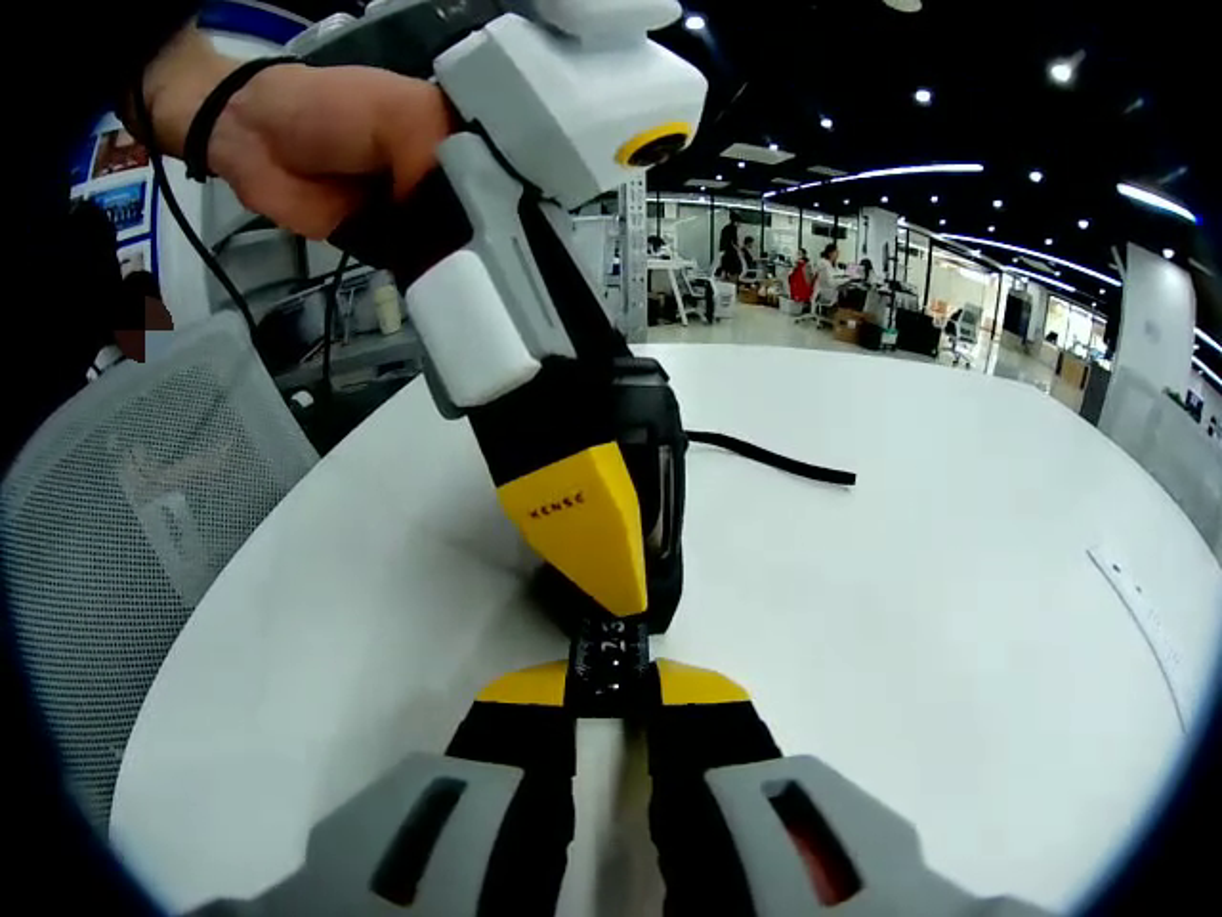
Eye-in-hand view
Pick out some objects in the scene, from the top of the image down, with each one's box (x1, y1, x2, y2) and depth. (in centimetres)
white desk: [647, 258, 703, 327], 383.3 cm
white bottle: [374, 283, 403, 334], 99.6 cm
cardboard box: [832, 308, 865, 344], 378.9 cm
black strap: [687, 430, 857, 487], 22.2 cm

